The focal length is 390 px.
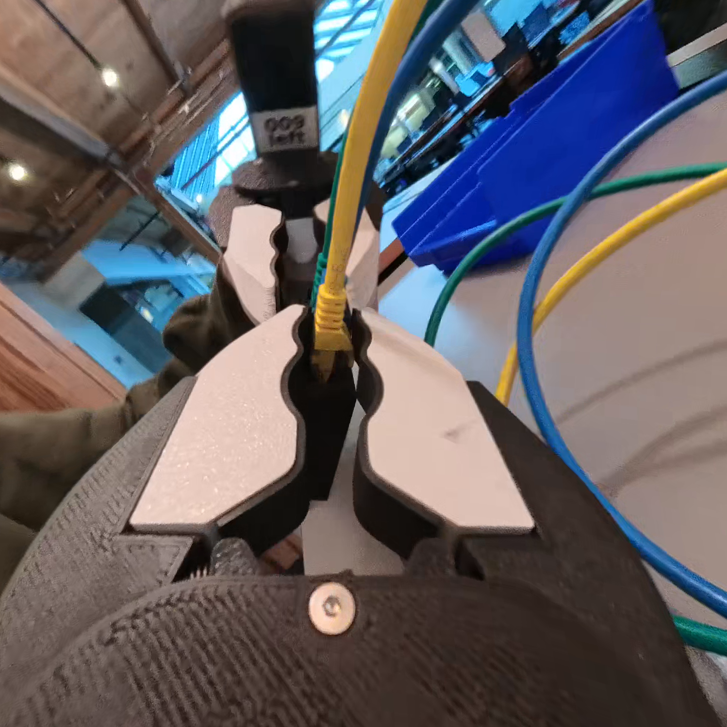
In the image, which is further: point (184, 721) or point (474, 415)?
point (474, 415)

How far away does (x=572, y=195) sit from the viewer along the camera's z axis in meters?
0.156

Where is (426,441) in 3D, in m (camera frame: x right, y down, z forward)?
(0.012, 0.015, 0.081)

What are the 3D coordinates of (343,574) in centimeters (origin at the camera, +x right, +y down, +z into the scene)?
(-1.5, 13.1, 25.5)

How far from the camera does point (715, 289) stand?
0.220 metres

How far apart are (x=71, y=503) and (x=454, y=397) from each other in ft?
0.253

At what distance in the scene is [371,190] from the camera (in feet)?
0.684

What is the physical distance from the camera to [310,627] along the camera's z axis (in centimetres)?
5.1

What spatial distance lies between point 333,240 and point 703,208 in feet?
0.968

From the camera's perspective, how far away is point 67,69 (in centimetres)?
310.5

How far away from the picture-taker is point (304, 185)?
0.213 metres

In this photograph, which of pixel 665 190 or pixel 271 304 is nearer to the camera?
pixel 271 304

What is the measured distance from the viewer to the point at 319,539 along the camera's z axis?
30.1 centimetres

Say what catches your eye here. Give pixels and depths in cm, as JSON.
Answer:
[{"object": "switch", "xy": [327, 430], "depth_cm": 13.3}, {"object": "yellow plug", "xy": [333, 323], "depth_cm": 12.1}]

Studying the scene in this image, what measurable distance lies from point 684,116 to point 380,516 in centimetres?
52.1

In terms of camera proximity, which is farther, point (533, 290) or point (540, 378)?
point (540, 378)

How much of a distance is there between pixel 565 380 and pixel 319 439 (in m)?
0.177

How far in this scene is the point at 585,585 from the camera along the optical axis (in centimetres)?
6.2
